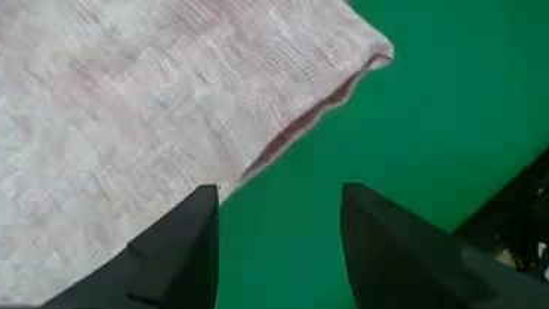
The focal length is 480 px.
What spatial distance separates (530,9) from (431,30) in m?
0.07

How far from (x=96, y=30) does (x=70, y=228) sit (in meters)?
0.09

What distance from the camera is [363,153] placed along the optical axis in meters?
0.29

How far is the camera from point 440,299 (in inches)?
2.71

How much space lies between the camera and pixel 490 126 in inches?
12.34

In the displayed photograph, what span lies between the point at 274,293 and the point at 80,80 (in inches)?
6.35

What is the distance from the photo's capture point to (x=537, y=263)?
30.6 centimetres

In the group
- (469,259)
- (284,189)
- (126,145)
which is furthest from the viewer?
(284,189)

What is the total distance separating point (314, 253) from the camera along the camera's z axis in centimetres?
28.8

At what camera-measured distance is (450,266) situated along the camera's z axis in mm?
71

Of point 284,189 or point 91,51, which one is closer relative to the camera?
point 91,51

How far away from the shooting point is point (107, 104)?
0.20 meters

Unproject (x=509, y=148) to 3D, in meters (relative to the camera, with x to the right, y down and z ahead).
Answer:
(0.151, -0.004, 0.320)

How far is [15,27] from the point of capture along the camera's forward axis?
0.672 feet

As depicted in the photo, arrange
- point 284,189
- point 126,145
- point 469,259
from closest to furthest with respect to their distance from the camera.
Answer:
point 469,259, point 126,145, point 284,189

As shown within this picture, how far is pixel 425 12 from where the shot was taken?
0.949 ft

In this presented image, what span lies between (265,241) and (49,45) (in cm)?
15.5

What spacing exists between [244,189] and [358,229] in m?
0.18

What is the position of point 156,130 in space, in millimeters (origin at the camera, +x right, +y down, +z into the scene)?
(-50, -10, 201)

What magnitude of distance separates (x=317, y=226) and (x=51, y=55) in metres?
0.17

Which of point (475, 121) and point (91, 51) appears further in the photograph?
point (475, 121)

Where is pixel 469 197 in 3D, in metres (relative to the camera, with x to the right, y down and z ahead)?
(0.123, 0.027, 0.315)

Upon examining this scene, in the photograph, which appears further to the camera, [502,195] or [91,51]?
[502,195]
